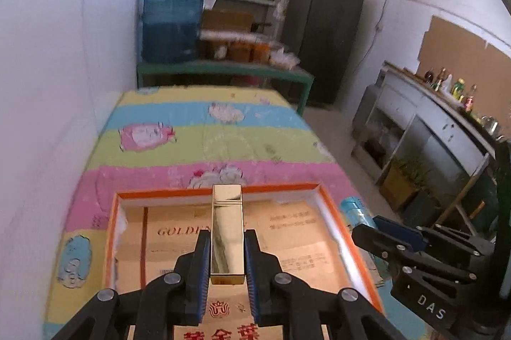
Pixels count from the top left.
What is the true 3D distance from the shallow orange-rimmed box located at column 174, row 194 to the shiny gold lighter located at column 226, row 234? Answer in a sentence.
Going straight from the shallow orange-rimmed box to the shiny gold lighter covers 177 millimetres.
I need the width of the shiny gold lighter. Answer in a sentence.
A gripper closing on the shiny gold lighter needs an opening of about 18 millimetres.
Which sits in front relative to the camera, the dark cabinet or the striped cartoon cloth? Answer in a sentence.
From the camera's viewpoint, the closer of the dark cabinet and the striped cartoon cloth is the striped cartoon cloth.
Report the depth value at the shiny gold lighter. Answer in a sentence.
The shiny gold lighter has a depth from the camera of 119 millimetres.
